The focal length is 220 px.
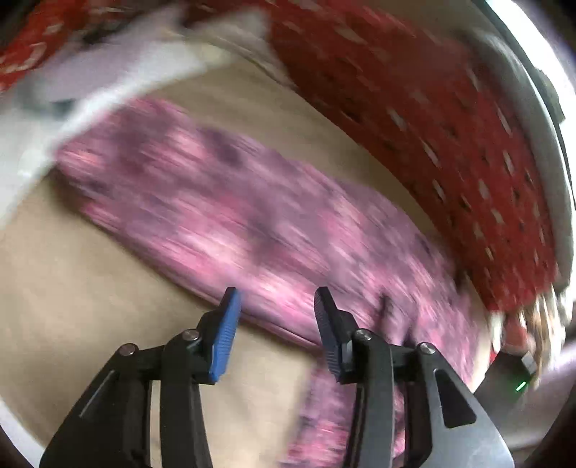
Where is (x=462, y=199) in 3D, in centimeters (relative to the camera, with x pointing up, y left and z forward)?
(6.9, -33.3, 30.4)

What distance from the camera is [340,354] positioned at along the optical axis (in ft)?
0.22

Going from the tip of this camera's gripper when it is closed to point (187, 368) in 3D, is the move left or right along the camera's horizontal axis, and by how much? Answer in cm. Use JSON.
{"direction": "left", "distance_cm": 2.9}

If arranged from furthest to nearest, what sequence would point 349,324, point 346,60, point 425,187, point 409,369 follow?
1. point 425,187
2. point 346,60
3. point 349,324
4. point 409,369

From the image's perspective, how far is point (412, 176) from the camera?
339 millimetres

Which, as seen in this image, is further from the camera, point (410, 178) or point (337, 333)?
point (410, 178)

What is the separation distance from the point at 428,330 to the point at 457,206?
0.850 ft

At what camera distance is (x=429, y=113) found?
0.24 m

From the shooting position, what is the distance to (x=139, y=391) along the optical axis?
4.4cm

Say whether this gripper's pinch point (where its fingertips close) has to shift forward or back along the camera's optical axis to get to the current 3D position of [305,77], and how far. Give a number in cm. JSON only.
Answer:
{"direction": "forward", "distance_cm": 16.9}

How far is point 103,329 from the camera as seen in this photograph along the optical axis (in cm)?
8.7

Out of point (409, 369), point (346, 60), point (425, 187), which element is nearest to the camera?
point (409, 369)

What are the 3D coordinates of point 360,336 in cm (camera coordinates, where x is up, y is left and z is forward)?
(-3.7, -2.9, 7.2)

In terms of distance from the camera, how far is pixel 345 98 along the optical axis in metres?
0.30

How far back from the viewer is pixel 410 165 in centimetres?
32.7

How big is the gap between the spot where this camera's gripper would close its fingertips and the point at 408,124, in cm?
32.8

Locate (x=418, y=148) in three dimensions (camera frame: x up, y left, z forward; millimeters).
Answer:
(147, -226, 297)

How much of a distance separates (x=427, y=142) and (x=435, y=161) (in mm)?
36

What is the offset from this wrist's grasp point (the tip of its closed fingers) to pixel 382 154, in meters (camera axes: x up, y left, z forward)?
(0.180, -0.177, 0.212)

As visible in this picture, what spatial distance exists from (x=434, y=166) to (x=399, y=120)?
0.329 ft

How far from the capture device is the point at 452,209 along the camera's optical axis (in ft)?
1.09

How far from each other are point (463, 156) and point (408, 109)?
12.1cm

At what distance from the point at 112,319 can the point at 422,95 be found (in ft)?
1.39

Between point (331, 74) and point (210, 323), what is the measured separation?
37.0 cm

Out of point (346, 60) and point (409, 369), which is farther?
point (346, 60)

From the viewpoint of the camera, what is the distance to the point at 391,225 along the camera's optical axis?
0.22 metres

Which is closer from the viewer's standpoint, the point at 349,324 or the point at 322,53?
the point at 349,324
